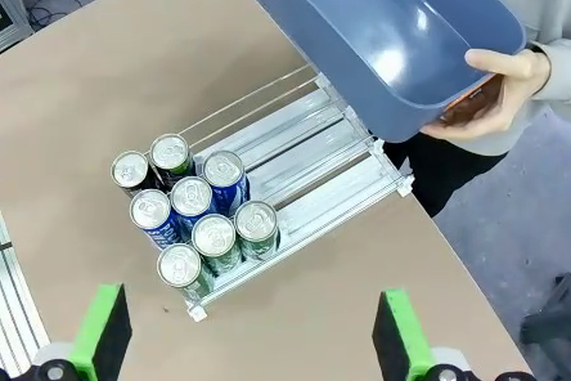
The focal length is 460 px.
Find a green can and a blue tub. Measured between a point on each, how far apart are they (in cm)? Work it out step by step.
Green can: pixel (183, 270), depth ≈ 52.6 cm
Blue tub: pixel (386, 13), depth ≈ 53.1 cm
Offset across the image ≈ 39.6 cm
Depth offset = 53.1 - 52.6 = 0.5 cm
Straight-line distance = sqrt(offset across the image^2 + depth offset^2) = sqrt(39.6^2 + 0.5^2) = 39.6 cm
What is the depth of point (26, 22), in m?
1.869
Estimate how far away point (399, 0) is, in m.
0.535
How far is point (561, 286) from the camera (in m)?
1.406
